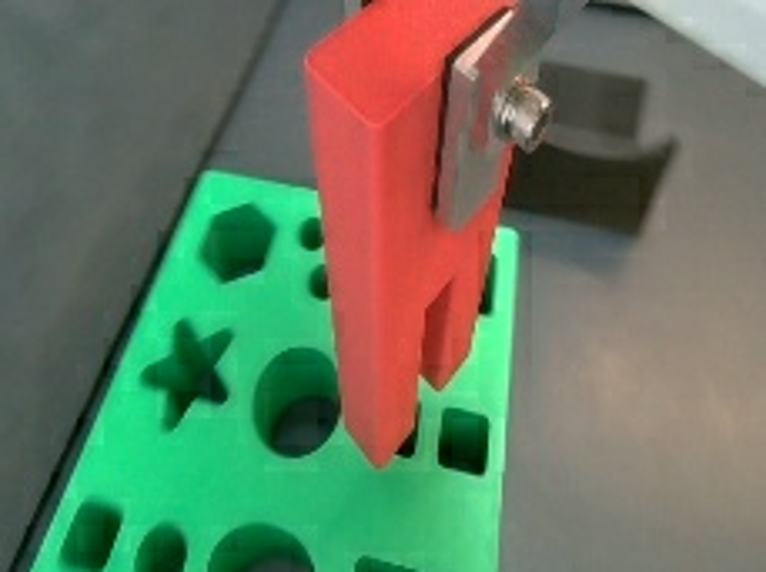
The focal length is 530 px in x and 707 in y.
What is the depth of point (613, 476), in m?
0.328
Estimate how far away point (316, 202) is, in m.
0.370
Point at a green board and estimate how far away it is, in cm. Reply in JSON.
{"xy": [215, 523], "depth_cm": 27.1}
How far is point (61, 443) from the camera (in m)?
0.338
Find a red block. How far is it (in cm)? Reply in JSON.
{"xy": [406, 289], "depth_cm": 15.5}
